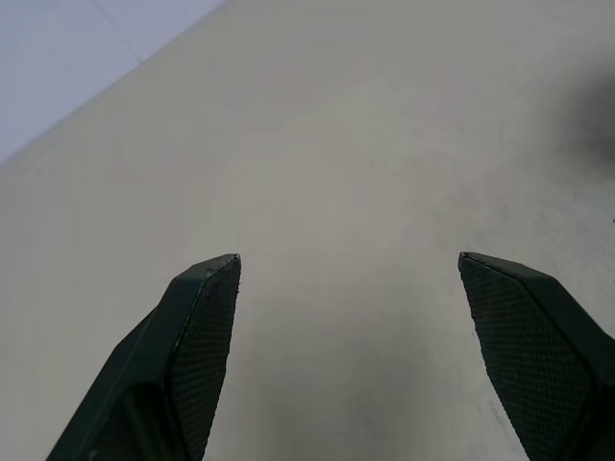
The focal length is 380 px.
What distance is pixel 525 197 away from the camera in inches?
7.46

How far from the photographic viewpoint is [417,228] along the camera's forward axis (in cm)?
19.5

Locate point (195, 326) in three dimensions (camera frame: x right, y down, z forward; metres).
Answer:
(-0.020, 0.017, 0.068)

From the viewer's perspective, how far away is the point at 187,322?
2.58 inches

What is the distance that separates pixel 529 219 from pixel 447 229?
3.9cm

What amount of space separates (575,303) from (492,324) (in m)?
0.021

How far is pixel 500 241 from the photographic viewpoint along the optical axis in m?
0.180

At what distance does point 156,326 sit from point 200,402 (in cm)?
1.7

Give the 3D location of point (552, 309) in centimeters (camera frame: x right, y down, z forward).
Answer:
(4.4, 1.4, 6.7)

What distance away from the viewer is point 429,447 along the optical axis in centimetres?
12.4

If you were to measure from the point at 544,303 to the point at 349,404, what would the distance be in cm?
10.2

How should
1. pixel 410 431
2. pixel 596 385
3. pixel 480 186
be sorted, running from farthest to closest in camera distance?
pixel 480 186, pixel 410 431, pixel 596 385

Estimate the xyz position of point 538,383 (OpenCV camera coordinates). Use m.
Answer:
(0.042, 0.028, 0.069)

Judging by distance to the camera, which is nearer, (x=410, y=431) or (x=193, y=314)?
(x=193, y=314)

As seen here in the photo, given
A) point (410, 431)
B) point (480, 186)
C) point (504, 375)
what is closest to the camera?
point (504, 375)

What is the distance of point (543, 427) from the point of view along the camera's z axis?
0.223ft

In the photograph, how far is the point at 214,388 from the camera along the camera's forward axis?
0.258 feet

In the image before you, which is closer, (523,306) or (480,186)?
(523,306)

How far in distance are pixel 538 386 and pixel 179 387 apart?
64 mm

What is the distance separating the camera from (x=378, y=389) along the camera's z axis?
146 millimetres

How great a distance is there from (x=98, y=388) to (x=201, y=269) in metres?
0.032

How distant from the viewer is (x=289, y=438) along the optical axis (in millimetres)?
149

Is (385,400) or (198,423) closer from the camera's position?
(198,423)
